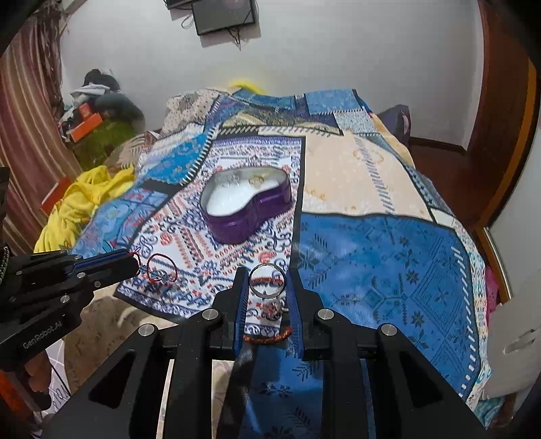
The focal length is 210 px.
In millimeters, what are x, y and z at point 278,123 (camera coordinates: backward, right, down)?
(-373, 29, -195)

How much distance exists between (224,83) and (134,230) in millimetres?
1477

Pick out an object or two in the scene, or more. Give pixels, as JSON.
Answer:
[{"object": "silver ring", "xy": [267, 280]}, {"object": "red cord bracelet", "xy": [161, 268]}]

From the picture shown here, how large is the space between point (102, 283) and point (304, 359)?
13.1 centimetres

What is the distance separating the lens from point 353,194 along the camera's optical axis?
0.761ft

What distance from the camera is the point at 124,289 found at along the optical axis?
0.165 m

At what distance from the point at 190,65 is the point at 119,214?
1.501 m

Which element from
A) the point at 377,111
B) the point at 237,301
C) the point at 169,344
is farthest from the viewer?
the point at 377,111

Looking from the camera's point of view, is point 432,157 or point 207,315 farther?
point 432,157

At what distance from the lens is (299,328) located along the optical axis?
7.5 centimetres

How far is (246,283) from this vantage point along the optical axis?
10.7 cm

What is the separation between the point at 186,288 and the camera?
0.167 metres

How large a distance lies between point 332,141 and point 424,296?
29.5cm

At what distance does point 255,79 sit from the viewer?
122.2 centimetres

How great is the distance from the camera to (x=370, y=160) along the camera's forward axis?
283mm

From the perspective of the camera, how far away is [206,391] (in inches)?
1.79

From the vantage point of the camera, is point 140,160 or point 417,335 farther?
point 140,160

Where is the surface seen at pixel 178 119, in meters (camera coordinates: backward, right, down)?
(-0.607, -0.289, -0.353)
